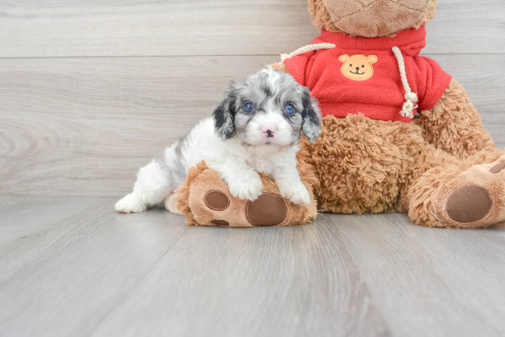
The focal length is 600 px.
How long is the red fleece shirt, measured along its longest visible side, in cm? 20.5 centimeters
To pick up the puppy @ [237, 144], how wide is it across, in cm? 14.3 centimeters
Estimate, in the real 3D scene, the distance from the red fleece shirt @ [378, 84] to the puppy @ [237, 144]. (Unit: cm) 19.7 centimeters
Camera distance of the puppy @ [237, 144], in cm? 70.1 centimeters
